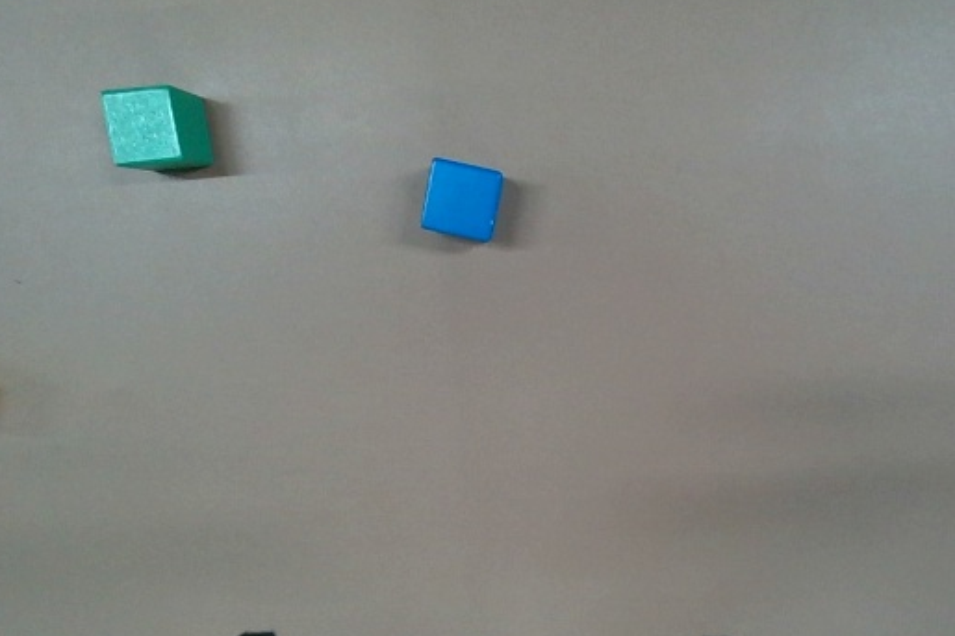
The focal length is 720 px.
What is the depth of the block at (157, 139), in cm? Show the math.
Actual span ≈ 5.4 cm
Edges: (154, 86), (160, 169)
Apparent span = √((160 − 154)² + (169 − 86)²) = 83 px
Depth = focal length × actual span / apparent span = 720 × 5.4 / 83 = 46.8 cm
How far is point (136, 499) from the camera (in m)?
0.600
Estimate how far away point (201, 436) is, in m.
0.588
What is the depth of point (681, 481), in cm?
59.9
